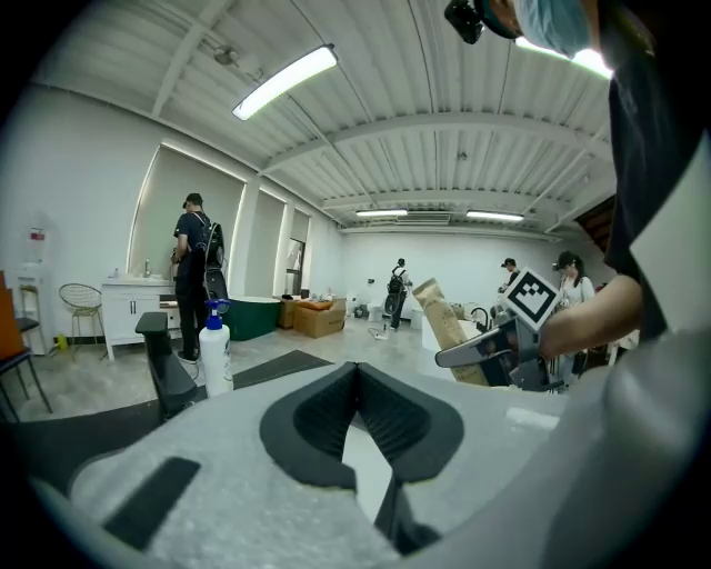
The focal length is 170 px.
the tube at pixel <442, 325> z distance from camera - 25 cm
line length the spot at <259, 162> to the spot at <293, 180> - 85 cm
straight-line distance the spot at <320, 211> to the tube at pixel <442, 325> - 471 cm
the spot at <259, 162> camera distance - 234 cm
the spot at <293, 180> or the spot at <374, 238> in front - the spot at <293, 180>
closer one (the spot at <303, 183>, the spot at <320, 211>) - the spot at <303, 183>
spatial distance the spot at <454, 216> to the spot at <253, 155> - 455 cm
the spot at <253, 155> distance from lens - 219 cm
